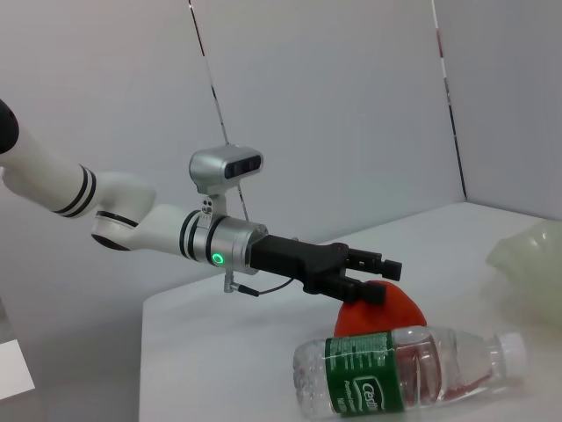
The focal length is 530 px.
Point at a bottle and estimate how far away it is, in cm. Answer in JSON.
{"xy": [400, 369], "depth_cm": 40.3}
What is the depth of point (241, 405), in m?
0.481
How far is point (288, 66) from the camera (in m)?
0.863
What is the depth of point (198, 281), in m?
0.873
